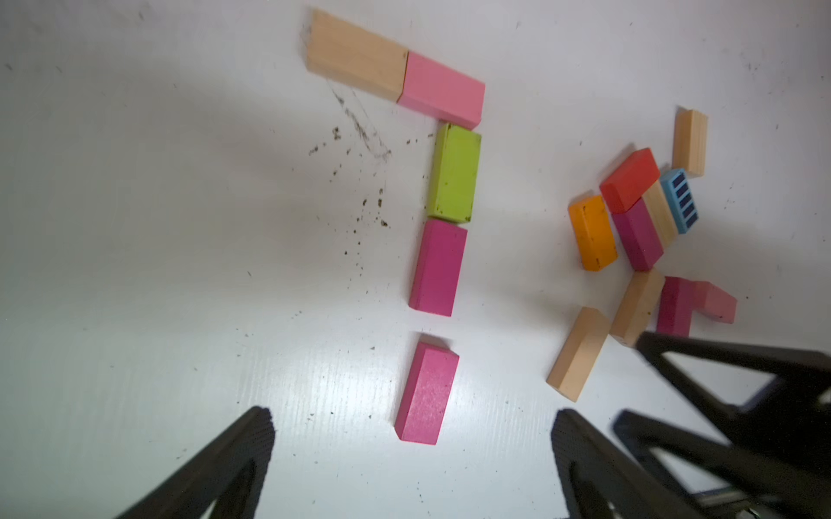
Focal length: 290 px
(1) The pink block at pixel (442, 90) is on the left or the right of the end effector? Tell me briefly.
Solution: Right.
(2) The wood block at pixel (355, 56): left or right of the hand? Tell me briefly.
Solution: Left, no doubt.
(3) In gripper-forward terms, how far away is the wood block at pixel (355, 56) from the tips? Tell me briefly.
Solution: 149 mm along the approach axis.
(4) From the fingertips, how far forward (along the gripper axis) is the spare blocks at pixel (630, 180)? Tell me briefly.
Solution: That'd be 202 mm.
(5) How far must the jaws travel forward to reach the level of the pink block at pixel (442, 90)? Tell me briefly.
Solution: That'd be 162 mm.
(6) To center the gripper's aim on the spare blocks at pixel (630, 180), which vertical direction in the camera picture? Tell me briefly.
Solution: It's up.
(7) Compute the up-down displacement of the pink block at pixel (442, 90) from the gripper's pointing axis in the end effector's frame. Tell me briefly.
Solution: It's 95 mm up.
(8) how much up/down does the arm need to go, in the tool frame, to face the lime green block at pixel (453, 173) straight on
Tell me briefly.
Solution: Looks like 47 mm up.
